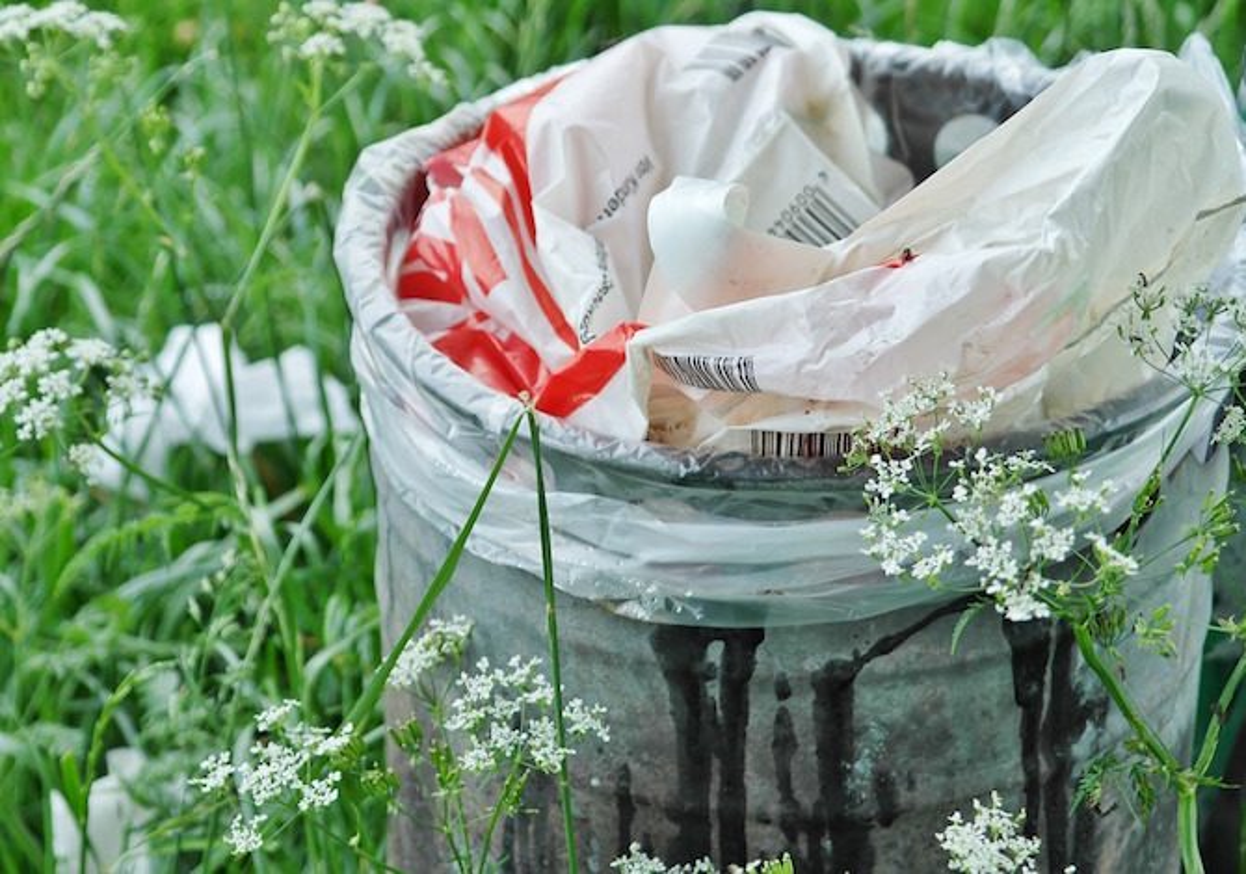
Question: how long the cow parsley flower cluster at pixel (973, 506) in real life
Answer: 10 centimetres.

